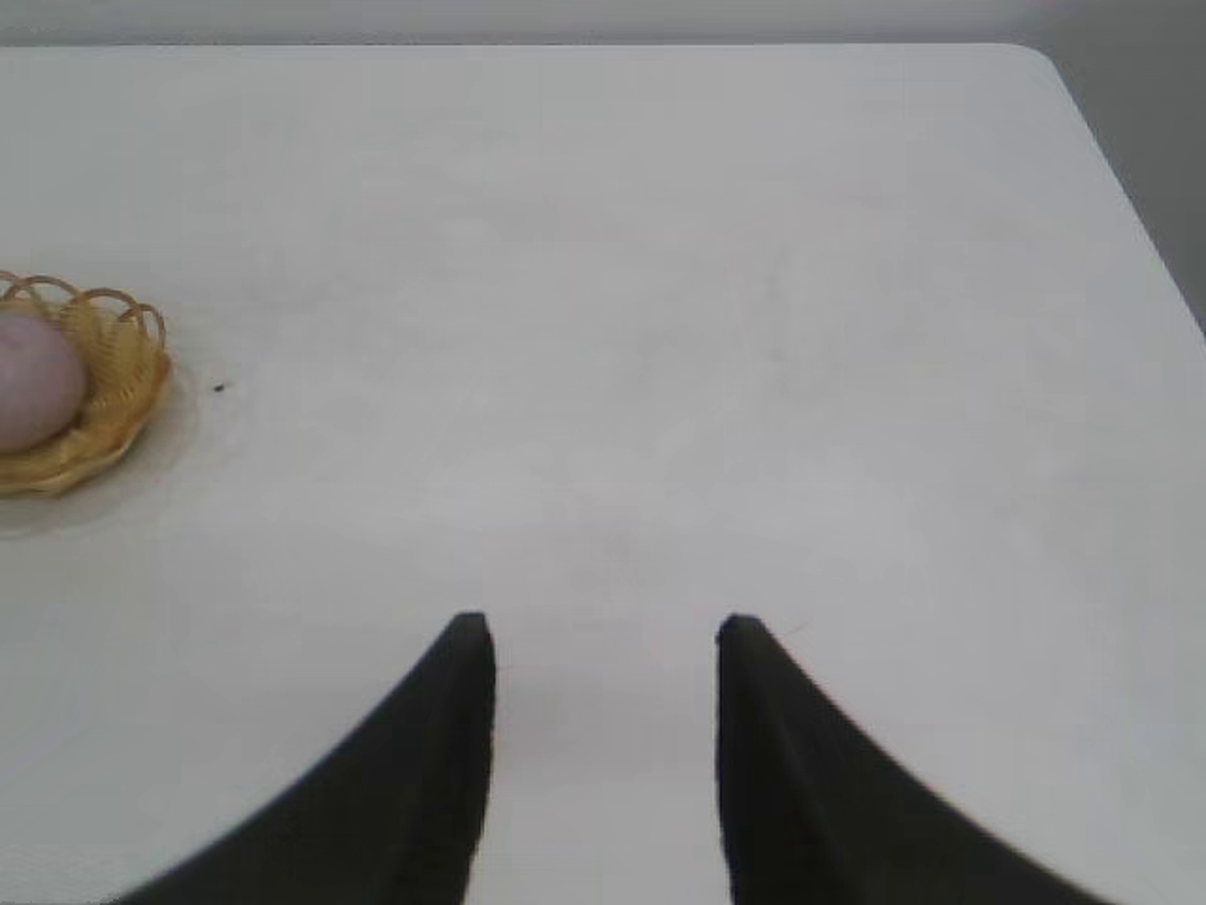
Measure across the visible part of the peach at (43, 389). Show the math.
True size ~ 4.9 cm
Edge pixels: (43, 317), (43, 440)
Apparent size = 440 - 317 = 123 px
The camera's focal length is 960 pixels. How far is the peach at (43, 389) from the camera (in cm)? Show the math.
Distance = focal length * true size / apparent size = 960 * 4.9 / 123 = 38.2 cm
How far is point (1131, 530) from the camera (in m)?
0.361
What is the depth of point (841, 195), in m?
0.490
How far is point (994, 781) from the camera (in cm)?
30.5
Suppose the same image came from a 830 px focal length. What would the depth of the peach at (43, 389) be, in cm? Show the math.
Distance = focal length * true size / apparent size = 830 * 4.9 / 123 = 33.1 cm
